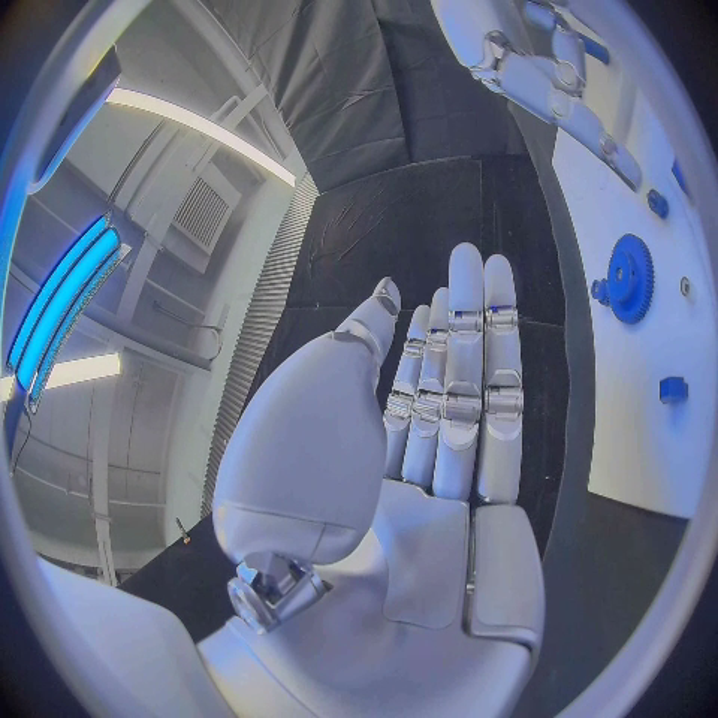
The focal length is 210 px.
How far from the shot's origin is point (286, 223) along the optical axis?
148.1 centimetres

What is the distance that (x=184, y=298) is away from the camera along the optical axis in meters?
1.361

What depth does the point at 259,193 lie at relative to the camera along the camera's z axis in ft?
5.954

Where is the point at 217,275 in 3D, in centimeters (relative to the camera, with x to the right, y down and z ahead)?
(-137.0, -64.8, 157.0)

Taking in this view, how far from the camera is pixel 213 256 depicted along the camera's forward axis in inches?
61.51

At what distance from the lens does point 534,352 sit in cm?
52.1

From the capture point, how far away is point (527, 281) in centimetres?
55.5

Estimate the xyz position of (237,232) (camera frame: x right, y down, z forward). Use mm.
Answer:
(-1267, -1045, 1667)

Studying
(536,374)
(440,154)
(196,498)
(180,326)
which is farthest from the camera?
(180,326)

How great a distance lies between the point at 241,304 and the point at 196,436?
904mm

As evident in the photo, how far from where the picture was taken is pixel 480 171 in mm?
747

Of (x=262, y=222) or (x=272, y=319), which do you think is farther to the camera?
(x=262, y=222)

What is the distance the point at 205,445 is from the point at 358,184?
5.847 ft

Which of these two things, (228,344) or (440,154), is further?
(228,344)

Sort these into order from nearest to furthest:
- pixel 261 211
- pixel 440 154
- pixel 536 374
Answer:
pixel 536 374 → pixel 440 154 → pixel 261 211

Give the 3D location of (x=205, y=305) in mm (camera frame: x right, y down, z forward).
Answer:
(-1452, -411, 1524)

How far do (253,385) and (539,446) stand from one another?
1.310 meters

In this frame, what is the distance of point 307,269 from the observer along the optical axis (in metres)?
1.103

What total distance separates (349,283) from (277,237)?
100.7 cm

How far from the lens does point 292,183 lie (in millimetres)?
1659

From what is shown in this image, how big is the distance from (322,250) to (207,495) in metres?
1.524

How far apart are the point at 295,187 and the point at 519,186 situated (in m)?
1.884

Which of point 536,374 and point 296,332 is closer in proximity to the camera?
point 536,374
